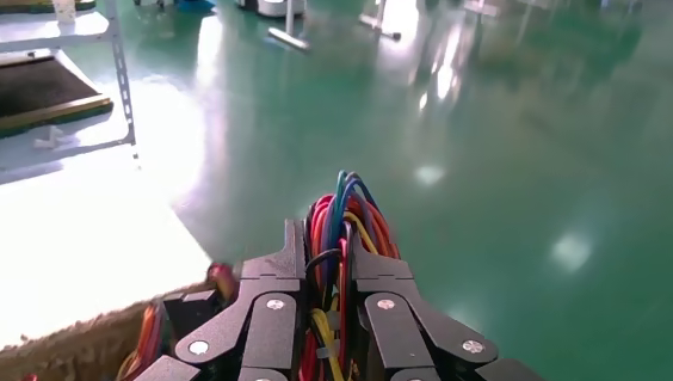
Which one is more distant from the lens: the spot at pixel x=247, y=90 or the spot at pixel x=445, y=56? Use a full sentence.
Between the spot at pixel x=445, y=56 and the spot at pixel x=247, y=90, the one that lies farther from the camera is the spot at pixel x=445, y=56.
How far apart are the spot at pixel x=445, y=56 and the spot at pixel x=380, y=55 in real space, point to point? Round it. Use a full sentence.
distance from the spot at pixel x=445, y=56 to the spot at pixel x=380, y=55 is roughly 0.5 m
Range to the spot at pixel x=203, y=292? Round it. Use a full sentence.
In this image, the depth of the spot at pixel x=203, y=292 is roughly 0.4 m.
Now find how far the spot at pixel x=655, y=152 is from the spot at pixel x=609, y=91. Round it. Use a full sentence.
distance from the spot at pixel x=609, y=91 to the spot at pixel x=655, y=152 is roughly 0.8 m
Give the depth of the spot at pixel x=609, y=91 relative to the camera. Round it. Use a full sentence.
The distance between the camera and the spot at pixel x=609, y=91 comes out to 3.5 m.
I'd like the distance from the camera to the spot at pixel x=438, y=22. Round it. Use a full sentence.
The estimated depth of the spot at pixel x=438, y=22 from the camera is 4.5 m.
